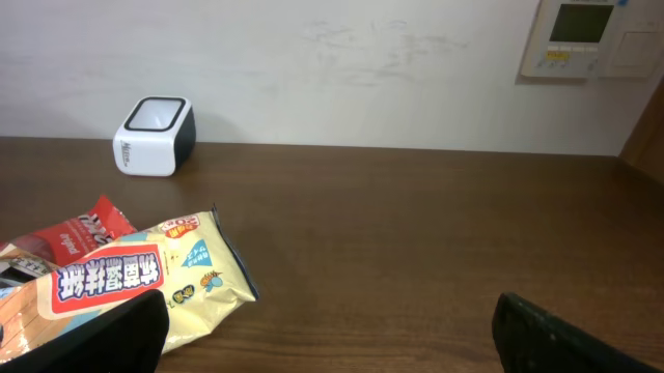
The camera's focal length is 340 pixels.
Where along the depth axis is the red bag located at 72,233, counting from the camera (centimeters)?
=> The depth of the red bag located at 72,233 is 32.6 cm.
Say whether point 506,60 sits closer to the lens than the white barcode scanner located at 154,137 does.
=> no
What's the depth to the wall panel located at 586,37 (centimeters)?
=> Measured from the camera, the wall panel located at 586,37 is 54.1 cm away.
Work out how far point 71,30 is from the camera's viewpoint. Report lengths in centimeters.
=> The estimated depth of point 71,30 from the camera is 53.1 cm.
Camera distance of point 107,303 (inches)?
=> Point 107,303 is at a depth of 9.6 in.
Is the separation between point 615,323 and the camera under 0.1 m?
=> no
